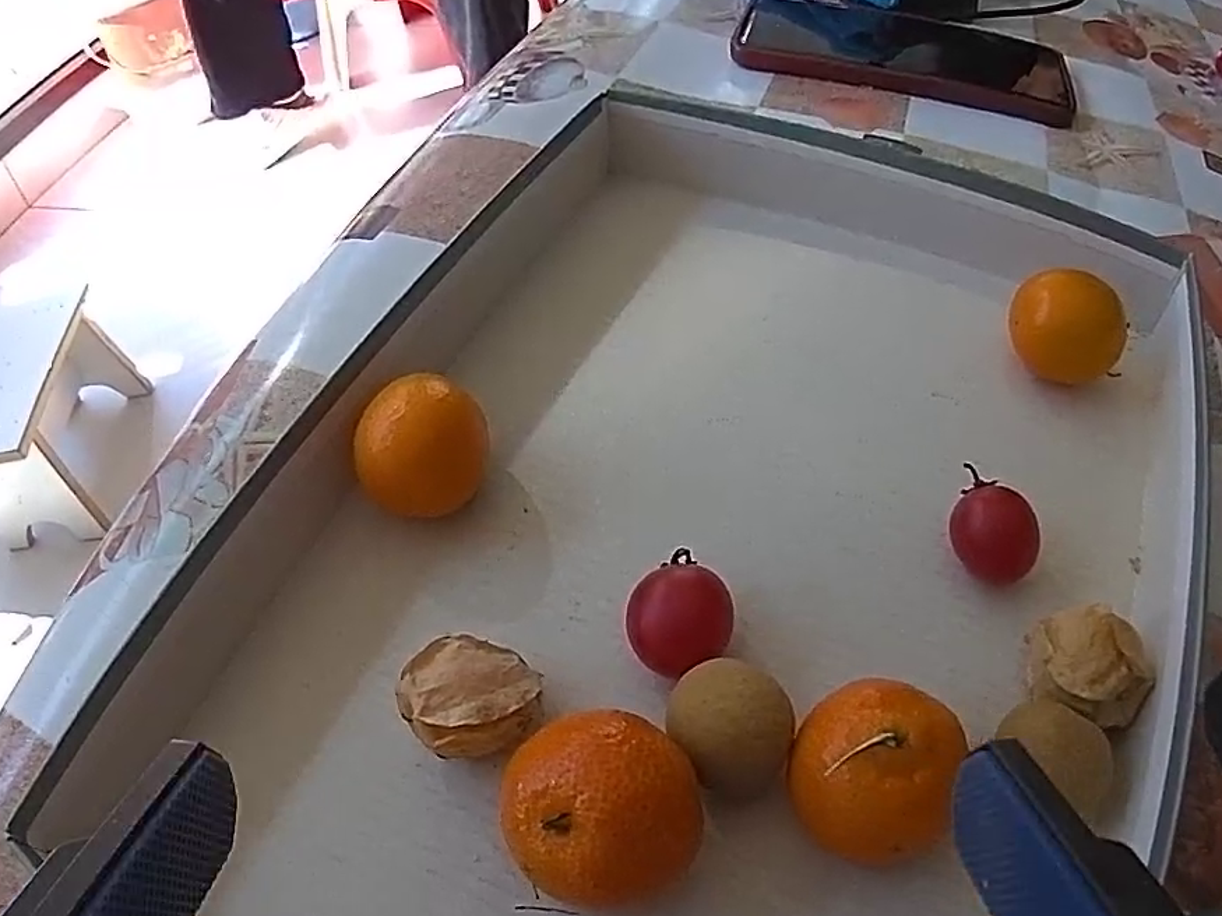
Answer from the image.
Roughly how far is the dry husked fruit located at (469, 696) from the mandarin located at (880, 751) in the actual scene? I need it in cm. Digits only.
7.8

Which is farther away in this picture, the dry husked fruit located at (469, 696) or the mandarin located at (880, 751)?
dry husked fruit

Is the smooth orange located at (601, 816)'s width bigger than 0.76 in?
Yep.

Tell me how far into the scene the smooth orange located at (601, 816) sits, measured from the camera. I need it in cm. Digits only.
13.9

